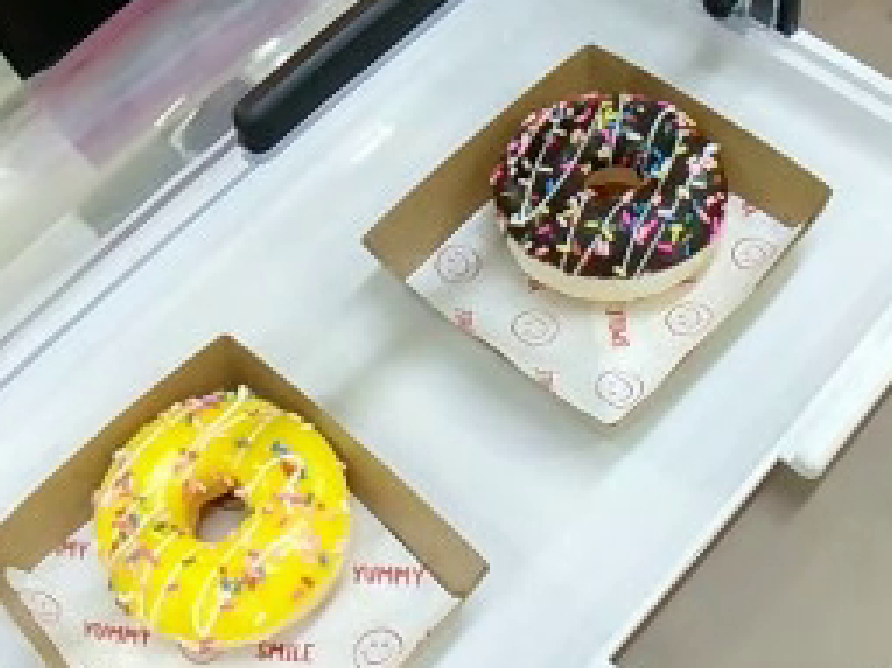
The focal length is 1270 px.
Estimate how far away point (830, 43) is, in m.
0.58
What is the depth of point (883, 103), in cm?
52.7
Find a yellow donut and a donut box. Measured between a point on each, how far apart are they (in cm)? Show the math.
Yellow donut: pixel (236, 589), depth ≈ 42.1 cm
Donut box: pixel (596, 358), depth ≈ 48.4 cm
Gap in the image plane ≈ 14.9 cm
Depth gap = 48.4 − 42.1 = 6.3 cm
Distance = √(gap in the image plane² + depth gap²) = √(14.9² + 6.3²) = 16.2 cm
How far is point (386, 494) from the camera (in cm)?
44.9
